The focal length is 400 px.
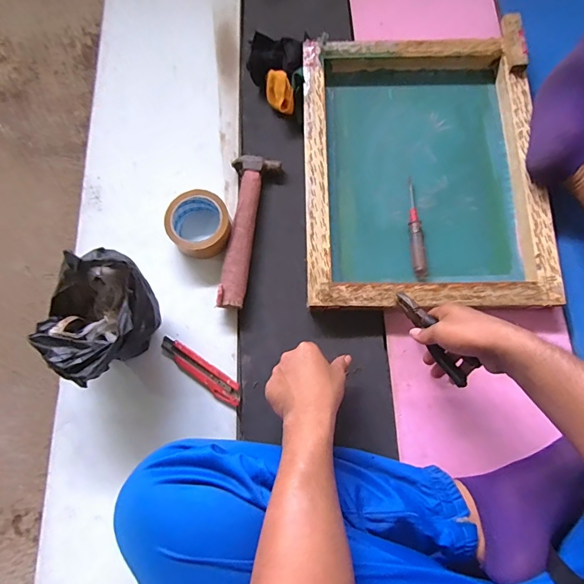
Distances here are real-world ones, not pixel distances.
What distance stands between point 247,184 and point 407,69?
35.6cm

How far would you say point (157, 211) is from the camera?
685 mm

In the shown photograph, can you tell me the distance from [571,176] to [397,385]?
400 mm

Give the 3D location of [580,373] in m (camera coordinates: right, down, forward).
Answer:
(0.270, 0.076, 0.377)

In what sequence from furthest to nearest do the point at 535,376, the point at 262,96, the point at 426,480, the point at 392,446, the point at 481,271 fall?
the point at 262,96
the point at 481,271
the point at 392,446
the point at 426,480
the point at 535,376

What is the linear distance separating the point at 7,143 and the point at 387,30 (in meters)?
0.721

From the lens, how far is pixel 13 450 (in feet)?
1.988

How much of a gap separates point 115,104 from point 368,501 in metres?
0.755

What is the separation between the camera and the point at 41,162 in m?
0.720

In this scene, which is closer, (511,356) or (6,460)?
(511,356)

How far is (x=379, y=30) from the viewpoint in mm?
737

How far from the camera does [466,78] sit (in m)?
0.715

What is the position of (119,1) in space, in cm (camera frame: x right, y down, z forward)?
(-33.1, -55.6, 77.0)

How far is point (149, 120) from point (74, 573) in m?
0.713

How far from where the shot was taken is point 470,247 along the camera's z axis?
646mm

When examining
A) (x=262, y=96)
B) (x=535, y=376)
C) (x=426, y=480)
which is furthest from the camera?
(x=262, y=96)

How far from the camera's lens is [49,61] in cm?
75.8

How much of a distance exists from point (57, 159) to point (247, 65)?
380 millimetres

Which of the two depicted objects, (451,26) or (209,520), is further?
(451,26)

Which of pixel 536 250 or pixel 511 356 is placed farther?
pixel 536 250

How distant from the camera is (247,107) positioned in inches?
27.48

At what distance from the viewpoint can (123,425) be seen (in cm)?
60.9

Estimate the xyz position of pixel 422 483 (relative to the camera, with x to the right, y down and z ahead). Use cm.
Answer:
(16.6, 24.4, 51.2)
